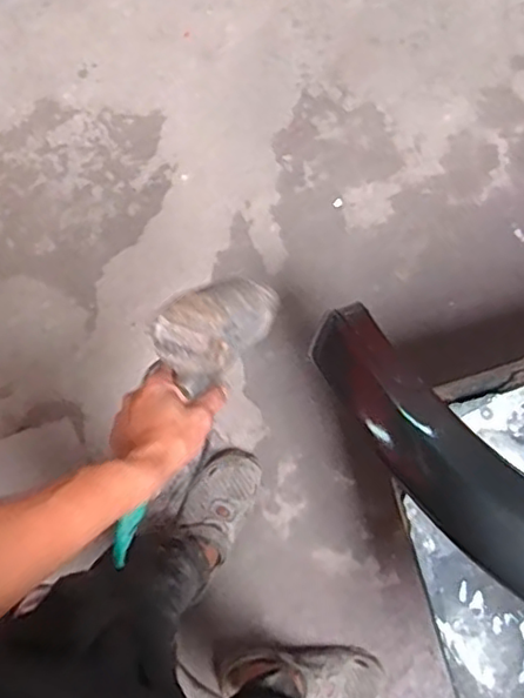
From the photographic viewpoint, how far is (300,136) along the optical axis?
4.328 ft

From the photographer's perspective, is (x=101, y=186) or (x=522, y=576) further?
(x=101, y=186)

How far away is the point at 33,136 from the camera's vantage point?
1336 mm

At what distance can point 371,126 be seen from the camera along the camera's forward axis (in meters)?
1.311

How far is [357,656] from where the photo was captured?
4.129 ft

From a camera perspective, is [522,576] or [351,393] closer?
[522,576]

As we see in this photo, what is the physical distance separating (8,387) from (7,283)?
0.627 ft

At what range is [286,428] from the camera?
129.1cm

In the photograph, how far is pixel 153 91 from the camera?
4.326 ft

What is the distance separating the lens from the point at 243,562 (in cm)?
128.3

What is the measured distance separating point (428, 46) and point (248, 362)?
0.724 meters

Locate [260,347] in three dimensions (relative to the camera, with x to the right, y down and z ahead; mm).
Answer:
(-1, -10, 1293)

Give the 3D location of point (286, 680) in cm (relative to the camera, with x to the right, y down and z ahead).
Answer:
(4.0, 48.9, 111.9)

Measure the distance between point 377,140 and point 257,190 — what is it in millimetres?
256

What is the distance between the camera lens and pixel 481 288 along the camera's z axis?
4.198 feet

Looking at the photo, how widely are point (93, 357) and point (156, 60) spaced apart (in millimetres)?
588

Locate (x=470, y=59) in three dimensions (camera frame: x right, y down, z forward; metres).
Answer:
(0.420, -0.584, 1.307)

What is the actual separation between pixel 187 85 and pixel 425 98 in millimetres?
472

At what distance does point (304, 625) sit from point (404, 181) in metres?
0.823

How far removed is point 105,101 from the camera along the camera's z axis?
4.355ft
